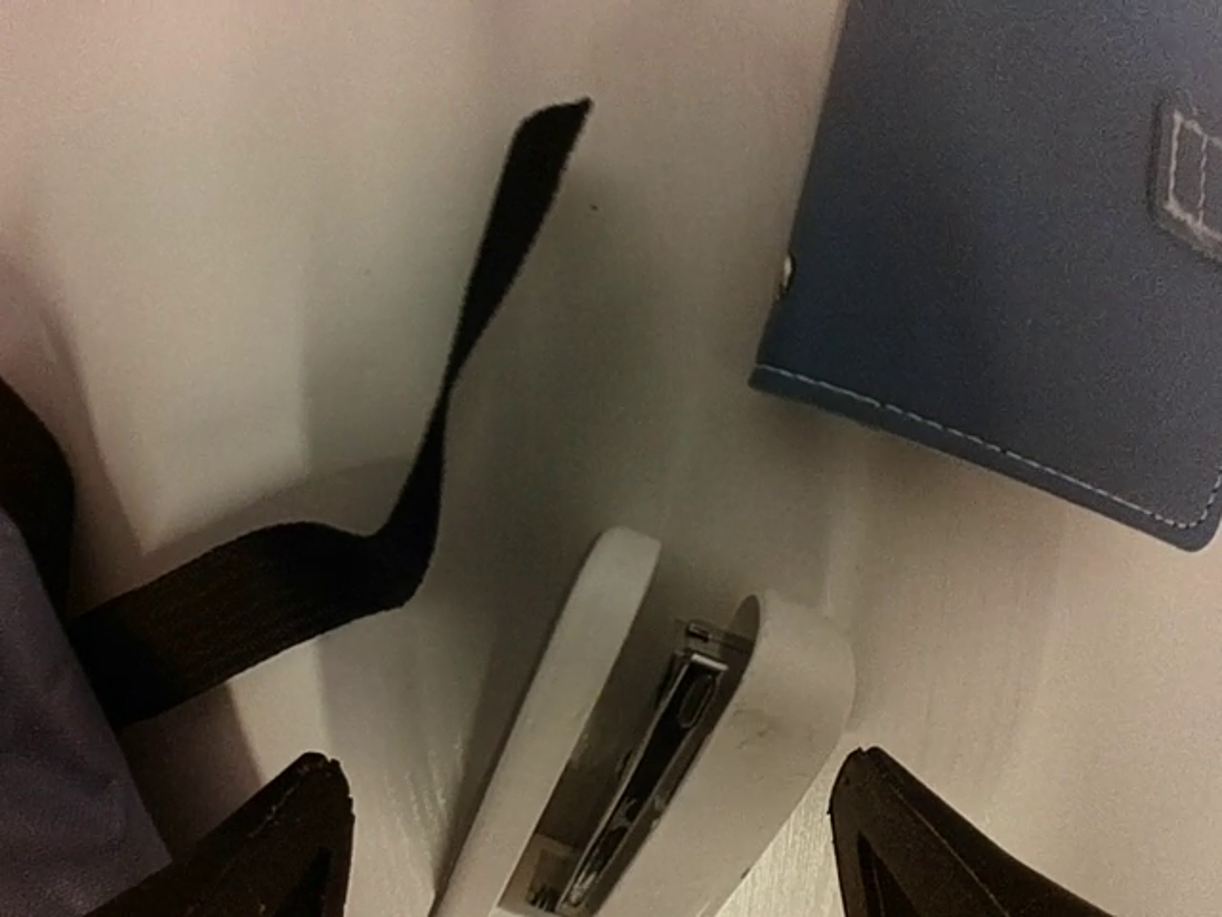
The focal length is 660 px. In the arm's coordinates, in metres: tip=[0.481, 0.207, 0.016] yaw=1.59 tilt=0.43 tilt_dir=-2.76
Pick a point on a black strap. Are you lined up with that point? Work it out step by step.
Black strap: at (277, 587)
Where the gripper would land: (621, 753)
Error right in the image ~ -0.062 m
Error up in the image ~ 0.028 m
Image right, in the arm's axes = (cos(yaw), sin(yaw)) = (cos(1.59), sin(1.59)) = (-0.019, 1.000)
Image up, in the arm's axes = (-sin(yaw), cos(yaw)) = (-1.000, -0.019)
Move = error right * image right + error up * image up = -0.062 * (-0.019, 1.000) + 0.028 * (-1.000, -0.019) = (-0.027, -0.063) m
Goal = tip + move = (0.481, 0.207) + (-0.027, -0.063) = (0.454, 0.144) m
Length of the move = sqrt((-0.027)**2 + (-0.063)**2) = 0.069 m
Lined up (within 0.02 m)? 0.069 >= 0.02, so no
